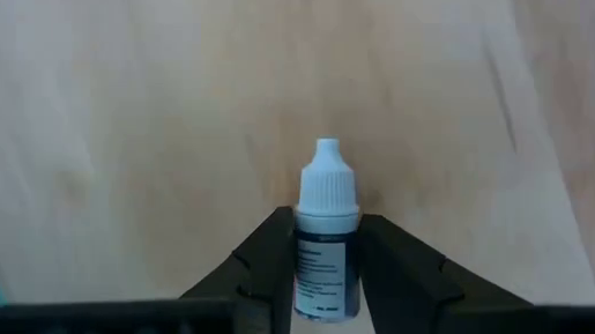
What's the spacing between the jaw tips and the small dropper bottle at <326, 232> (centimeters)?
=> roughly 1.3 centimeters
